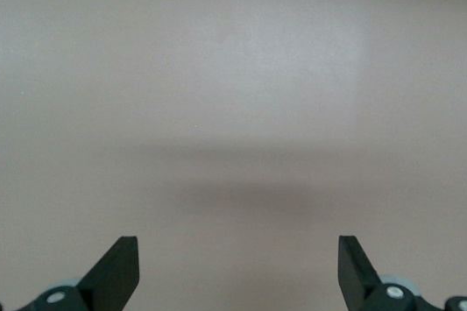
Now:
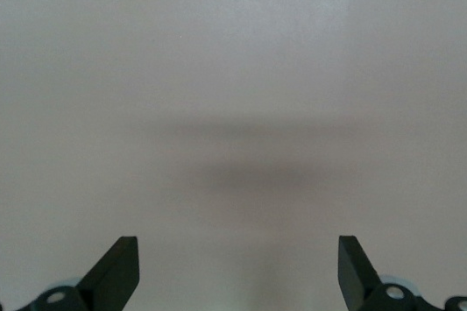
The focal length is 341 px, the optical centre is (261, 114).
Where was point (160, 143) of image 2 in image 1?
[172, 228]
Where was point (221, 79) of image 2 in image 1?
[234, 167]
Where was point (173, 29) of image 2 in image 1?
[190, 120]
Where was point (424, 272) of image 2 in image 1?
out of view
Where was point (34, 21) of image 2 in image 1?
[56, 109]
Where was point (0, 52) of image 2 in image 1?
[19, 137]
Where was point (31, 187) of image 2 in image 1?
[35, 273]
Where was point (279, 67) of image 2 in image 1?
[290, 157]
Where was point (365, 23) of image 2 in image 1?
[372, 117]
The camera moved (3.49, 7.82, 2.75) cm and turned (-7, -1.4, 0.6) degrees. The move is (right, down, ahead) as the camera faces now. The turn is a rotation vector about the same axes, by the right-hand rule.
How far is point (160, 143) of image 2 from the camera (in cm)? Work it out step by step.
In image 1: (172, 228)
Lens distortion: small
Without the rotation = (172, 228) rotated by (7, 1.4, -0.6) degrees = (185, 184)
Parallax in y = 184 - 143 = 41 px
Pixels from centre = 184 - 114 = 70 px
Depth = (focal length * move down - pixels from centre * move ahead) / parallax = (341 * 7.82 - 70 * 2.75) / 41 = (2666.62 - 192.5) / 41 = 2474.12 / 41 = 60.3 cm
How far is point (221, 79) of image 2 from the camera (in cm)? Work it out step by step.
In image 1: (234, 167)
Lens distortion: small
Without the rotation = (234, 167) rotated by (7, 1.4, -0.6) degrees = (243, 125)
Parallax in y = 125 - 79 = 46 px
Pixels from centre = 125 - 114 = 11 px
Depth = (focal length * move down - pixels from centre * move ahead) / parallax = (341 * 7.82 - 11 * 2.75) / 46 = (2666.62 - 30.25) / 46 = 2636.37 / 46 = 57.3 cm
